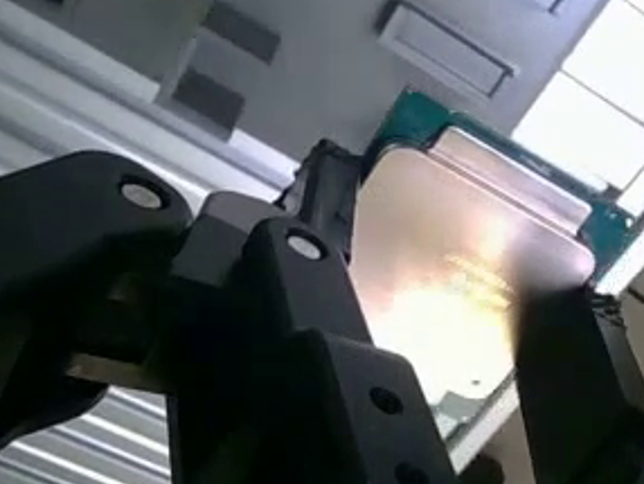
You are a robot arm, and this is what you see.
> Is the point at [230, 39] more in the foreground than the point at [25, 251]? True or false?
False
> The point at [642, 147] is how far from the camera in cm? A rough figure will do.
Roughly 40 cm
> Find the depth of the point at [606, 251]. Answer in cm. A rough figure will do.
Roughly 14 cm
> quick q: the point at [577, 97] farther from cam than the point at [442, 140]? True or false?
True
> Distance, the point at [577, 97] to the point at [606, 251] in cm? A rough figure will do.
Roughly 27 cm
> I'd like the distance from the camera to the point at [140, 43]. Answer in cm. A rough figure will do.
Roughly 24 cm
